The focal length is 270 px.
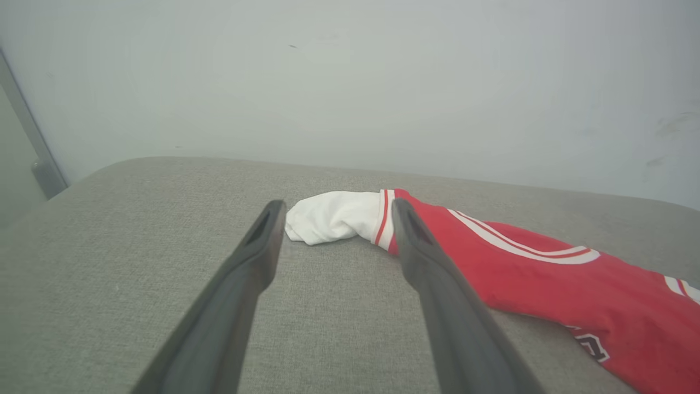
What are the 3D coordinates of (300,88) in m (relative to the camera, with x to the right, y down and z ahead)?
(-0.091, -0.195, 0.522)

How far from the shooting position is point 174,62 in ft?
1.639

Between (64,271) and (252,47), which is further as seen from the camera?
(252,47)

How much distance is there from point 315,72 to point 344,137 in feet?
0.455

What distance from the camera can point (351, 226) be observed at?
0.891 feet

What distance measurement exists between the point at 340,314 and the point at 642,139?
77.5 centimetres

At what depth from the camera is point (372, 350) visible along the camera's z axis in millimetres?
193

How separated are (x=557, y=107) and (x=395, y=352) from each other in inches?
23.23

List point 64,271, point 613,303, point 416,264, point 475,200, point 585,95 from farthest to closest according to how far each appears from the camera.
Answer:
1. point 585,95
2. point 475,200
3. point 64,271
4. point 613,303
5. point 416,264

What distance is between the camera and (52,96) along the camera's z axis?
0.535m

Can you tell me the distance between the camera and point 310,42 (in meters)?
0.479

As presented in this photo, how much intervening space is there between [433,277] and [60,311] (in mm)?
288

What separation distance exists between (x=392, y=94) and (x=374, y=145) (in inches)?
4.38

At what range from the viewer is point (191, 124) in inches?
22.17

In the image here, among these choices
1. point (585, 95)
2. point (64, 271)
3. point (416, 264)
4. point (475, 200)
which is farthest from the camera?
point (585, 95)

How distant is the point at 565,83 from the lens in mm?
504

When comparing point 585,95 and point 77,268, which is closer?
point 77,268

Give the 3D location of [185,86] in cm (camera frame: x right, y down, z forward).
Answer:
(-31.9, -20.4, 52.2)

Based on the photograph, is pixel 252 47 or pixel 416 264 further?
pixel 252 47

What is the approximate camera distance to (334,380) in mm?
177

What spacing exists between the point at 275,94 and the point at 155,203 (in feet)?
1.009

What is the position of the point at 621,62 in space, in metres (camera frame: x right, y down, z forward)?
(0.528, -0.244, 0.478)

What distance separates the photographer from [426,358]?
0.629 feet
